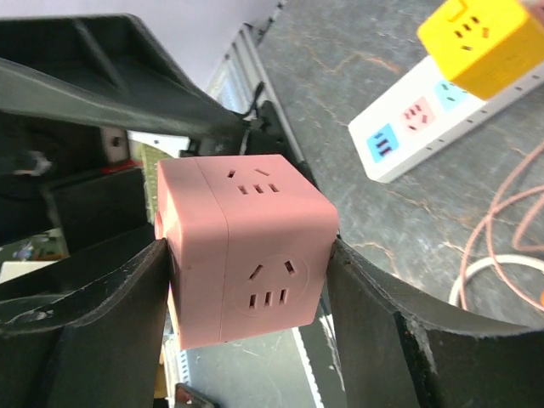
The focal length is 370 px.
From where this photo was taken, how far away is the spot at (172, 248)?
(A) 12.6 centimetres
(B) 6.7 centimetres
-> (A) 12.6 centimetres
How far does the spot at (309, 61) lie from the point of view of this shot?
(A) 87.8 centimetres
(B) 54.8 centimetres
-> (B) 54.8 centimetres
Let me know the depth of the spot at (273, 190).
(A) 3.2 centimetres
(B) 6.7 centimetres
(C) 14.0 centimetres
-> (C) 14.0 centimetres
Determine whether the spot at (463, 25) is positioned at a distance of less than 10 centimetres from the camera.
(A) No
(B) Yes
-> (A) No
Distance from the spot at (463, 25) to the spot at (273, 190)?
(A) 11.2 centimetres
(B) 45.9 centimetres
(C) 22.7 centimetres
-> (C) 22.7 centimetres
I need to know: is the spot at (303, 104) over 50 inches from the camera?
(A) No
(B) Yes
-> (A) No
